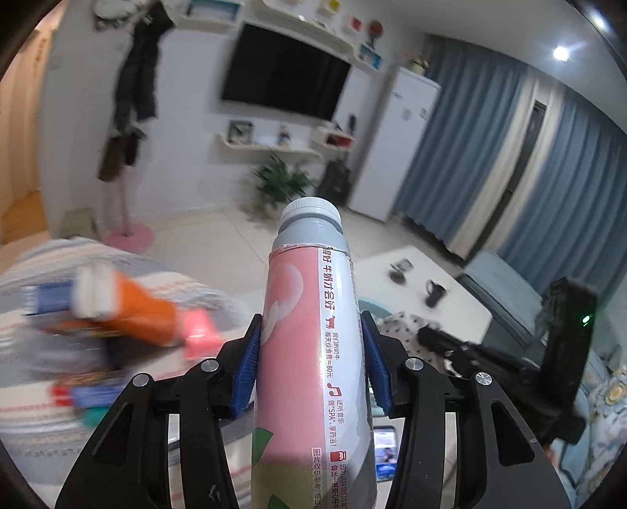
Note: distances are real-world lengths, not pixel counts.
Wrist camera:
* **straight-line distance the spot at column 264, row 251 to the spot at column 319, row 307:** 1.592 meters
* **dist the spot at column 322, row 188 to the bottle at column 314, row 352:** 2.488 meters
